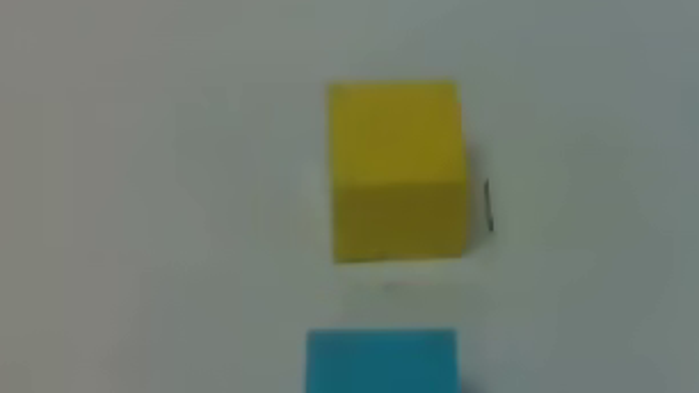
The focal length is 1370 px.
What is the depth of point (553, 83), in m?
0.465
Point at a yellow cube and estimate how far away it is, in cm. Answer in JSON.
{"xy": [400, 165], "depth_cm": 38.7}
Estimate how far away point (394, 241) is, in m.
0.405
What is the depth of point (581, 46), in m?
0.477
